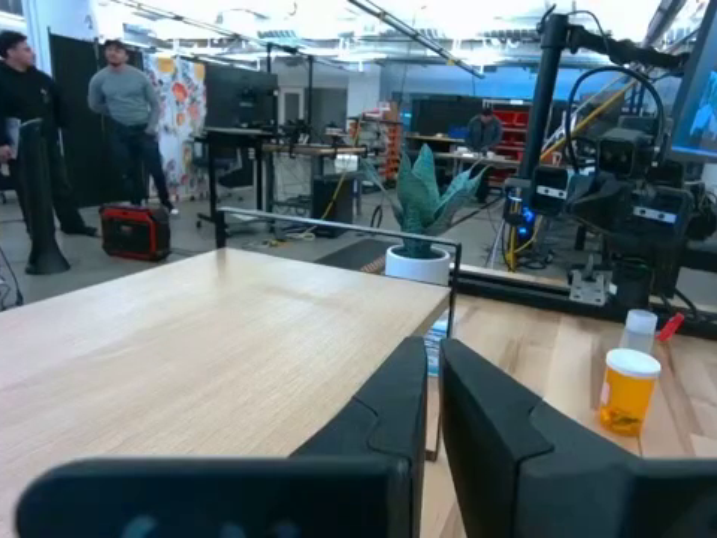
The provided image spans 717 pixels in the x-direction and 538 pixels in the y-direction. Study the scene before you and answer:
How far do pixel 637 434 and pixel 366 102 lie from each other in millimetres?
4503

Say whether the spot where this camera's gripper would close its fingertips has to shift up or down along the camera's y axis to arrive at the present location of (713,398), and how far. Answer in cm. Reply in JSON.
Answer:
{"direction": "down", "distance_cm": 9.4}

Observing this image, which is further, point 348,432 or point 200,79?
point 200,79

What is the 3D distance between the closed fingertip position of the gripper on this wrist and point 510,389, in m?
0.03

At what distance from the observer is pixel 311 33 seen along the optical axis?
14.470ft

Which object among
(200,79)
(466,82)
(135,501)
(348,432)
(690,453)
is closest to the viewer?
(135,501)

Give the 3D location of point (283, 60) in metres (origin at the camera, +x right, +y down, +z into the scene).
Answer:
(-0.680, -1.893, 4.451)

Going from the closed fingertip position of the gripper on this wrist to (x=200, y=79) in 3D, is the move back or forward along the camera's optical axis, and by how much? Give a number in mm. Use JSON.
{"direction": "forward", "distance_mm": 3733}

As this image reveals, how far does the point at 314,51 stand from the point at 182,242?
93.61 inches

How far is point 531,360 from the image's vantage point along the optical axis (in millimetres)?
446

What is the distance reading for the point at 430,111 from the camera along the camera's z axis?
4217 millimetres

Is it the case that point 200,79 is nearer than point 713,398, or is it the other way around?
point 713,398

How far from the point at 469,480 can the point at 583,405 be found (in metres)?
0.36

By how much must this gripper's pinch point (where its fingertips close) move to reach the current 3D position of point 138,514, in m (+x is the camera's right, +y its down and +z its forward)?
(-0.034, -0.002, -0.072)

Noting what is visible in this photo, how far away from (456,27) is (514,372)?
4389mm

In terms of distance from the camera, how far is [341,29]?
14.425 feet

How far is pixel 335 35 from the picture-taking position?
4.41m

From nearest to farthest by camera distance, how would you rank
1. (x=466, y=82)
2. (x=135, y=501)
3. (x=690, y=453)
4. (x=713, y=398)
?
(x=135, y=501) < (x=690, y=453) < (x=713, y=398) < (x=466, y=82)

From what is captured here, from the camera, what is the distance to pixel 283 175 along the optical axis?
13.532 ft

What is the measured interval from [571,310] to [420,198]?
26.1cm

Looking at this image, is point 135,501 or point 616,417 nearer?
point 135,501

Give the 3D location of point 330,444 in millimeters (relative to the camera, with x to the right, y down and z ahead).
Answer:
(-3, 22, 62)

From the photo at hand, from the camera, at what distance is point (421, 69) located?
4373 mm

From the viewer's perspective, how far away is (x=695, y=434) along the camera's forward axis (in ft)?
1.16

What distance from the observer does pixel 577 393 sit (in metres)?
0.40

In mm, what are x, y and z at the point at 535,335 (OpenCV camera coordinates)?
(185, 70, 494)

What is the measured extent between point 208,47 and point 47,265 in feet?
8.85
